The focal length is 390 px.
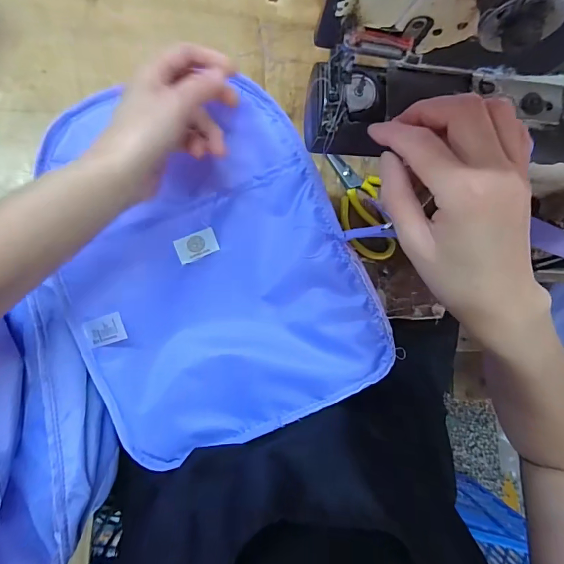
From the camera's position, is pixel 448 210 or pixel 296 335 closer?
pixel 448 210

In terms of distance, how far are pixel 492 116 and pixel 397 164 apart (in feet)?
0.178

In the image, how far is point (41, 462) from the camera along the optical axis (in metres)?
0.355

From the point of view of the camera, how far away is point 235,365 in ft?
1.304

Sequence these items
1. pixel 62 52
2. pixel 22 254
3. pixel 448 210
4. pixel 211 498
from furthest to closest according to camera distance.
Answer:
pixel 62 52
pixel 211 498
pixel 22 254
pixel 448 210

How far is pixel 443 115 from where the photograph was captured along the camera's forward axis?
0.217 meters

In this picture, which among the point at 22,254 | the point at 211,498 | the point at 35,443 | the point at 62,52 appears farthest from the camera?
the point at 62,52

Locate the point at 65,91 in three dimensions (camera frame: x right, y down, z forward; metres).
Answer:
(-0.258, -0.226, 0.464)

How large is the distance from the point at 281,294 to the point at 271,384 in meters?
0.093

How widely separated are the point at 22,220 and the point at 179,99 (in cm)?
13.2

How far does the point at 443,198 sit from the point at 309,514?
0.210m

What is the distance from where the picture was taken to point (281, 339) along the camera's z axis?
402 millimetres

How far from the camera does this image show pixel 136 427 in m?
0.378

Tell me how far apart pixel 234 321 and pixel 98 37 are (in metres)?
0.383

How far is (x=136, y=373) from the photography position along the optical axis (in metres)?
0.368

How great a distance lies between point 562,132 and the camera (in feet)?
0.987

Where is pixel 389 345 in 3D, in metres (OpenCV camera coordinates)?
(0.108, 0.064, 0.388)

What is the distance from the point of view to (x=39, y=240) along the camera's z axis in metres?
0.260

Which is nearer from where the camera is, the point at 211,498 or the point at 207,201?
the point at 211,498

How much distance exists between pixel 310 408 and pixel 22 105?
468 millimetres

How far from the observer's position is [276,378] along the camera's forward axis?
0.401m

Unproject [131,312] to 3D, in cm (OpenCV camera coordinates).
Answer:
(-14.1, 2.8, 36.5)

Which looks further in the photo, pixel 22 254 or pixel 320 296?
pixel 320 296
